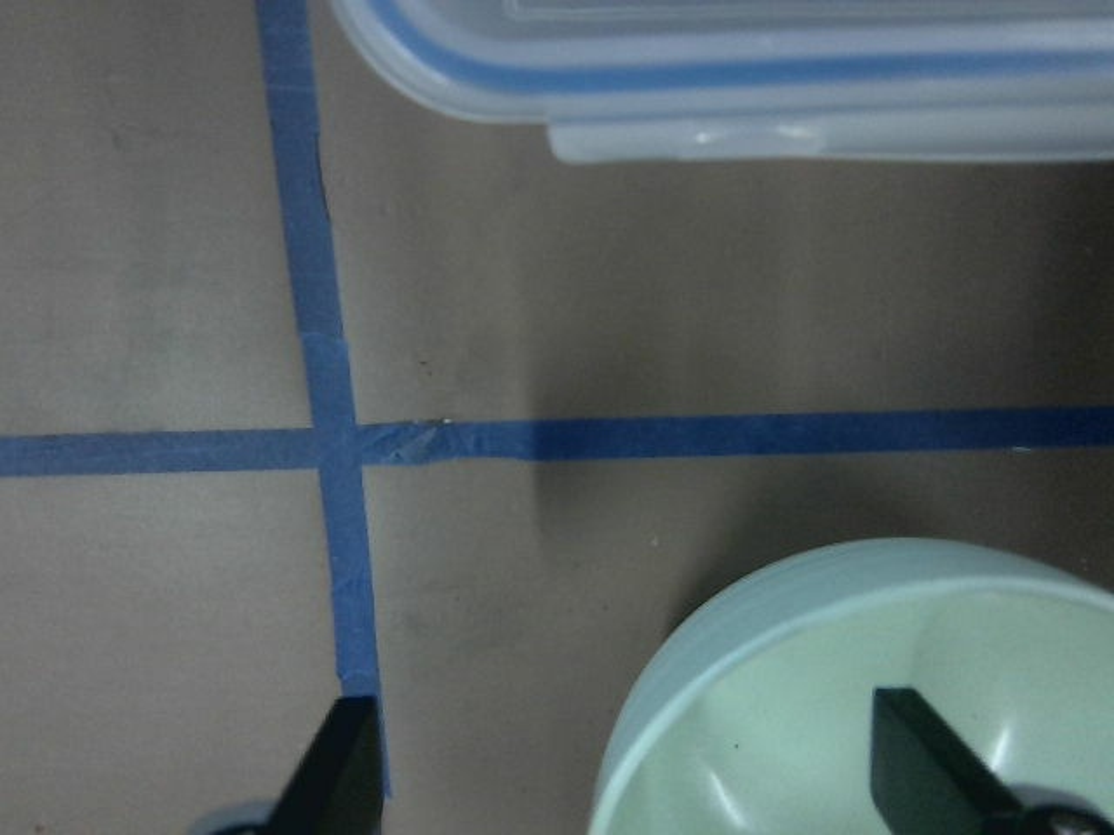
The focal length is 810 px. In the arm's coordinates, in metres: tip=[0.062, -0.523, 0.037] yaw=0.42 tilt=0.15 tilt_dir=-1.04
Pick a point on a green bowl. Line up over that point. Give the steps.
Green bowl: at (836, 696)
Spot straight below the gripper: (620, 708)
Offset right in the picture ≈ 0.058 m
Offset up in the picture ≈ -0.025 m
Picture right, in the arm's axes = (cos(yaw), sin(yaw)) = (cos(0.42), sin(0.42)) = (0.913, 0.408)
Picture up, in the arm's axes = (-sin(yaw), cos(yaw)) = (-0.408, 0.913)
Move = offset right × picture right + offset up × picture up = 0.058 × (0.913, 0.408) + (-0.025) × (-0.408, 0.913) = (0.063, 0.001) m
New position = tip + move = (0.062, -0.523) + (0.063, 0.001) = (0.125, -0.522) m
Length of the move = √(0.063² + 0.001²) = 0.063 m
Lined up before the move (within 0.02 m)? 0.063 ≥ 0.02, so no
